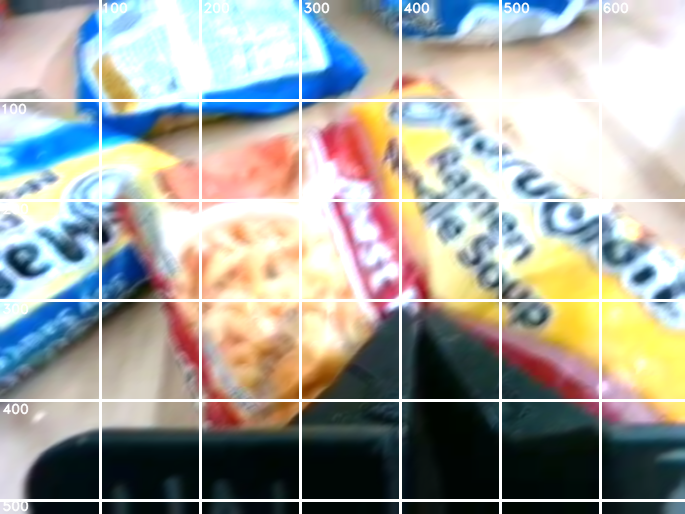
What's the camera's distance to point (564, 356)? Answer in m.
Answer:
The depth is 0.081 metres.
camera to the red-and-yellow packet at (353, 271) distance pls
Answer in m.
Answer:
About 0.099 metres.
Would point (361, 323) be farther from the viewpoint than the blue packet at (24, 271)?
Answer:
no
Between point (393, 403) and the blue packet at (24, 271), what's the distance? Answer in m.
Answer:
Looks like 0.103 metres.
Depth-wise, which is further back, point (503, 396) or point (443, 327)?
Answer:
I'd go with point (443, 327).
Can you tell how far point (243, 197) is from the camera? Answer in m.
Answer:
Estimated at 0.108 metres.
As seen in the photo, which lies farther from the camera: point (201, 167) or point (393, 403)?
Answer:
I'd go with point (201, 167).
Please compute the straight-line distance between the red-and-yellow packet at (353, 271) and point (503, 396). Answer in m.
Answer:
Roughly 0.043 metres.
